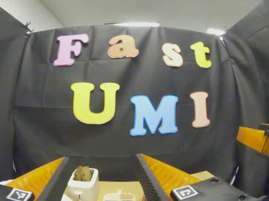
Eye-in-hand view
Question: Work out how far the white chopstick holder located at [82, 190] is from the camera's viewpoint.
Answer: 0.514 m.

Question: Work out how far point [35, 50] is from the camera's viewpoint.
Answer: 0.950 m.

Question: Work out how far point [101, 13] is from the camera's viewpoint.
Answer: 2.073 m.

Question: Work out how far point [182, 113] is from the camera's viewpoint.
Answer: 1.003 m.

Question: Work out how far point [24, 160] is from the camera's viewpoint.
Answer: 0.816 m.

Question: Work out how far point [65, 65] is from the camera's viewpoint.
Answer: 0.995 m.

